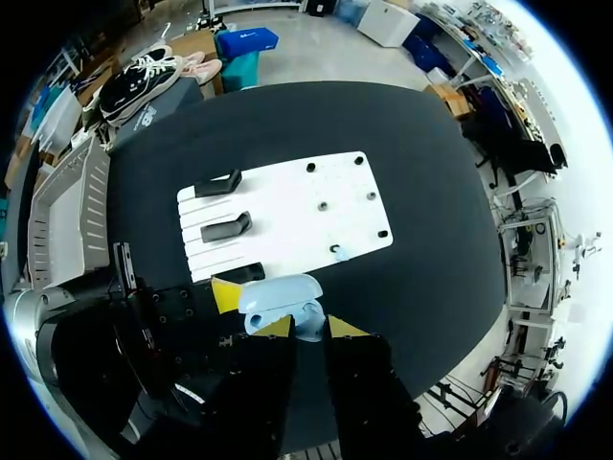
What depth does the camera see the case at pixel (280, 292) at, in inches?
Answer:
4.0 inches
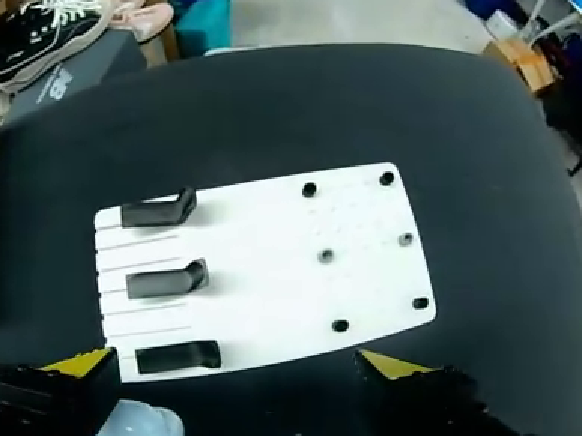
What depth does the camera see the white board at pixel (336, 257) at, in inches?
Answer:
10.7 inches
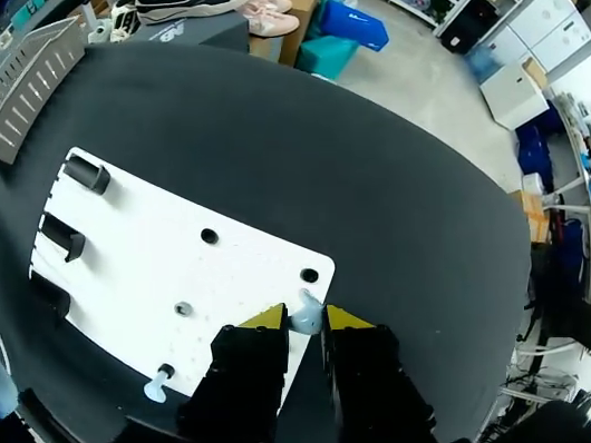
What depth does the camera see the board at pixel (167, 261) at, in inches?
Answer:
6.4 inches
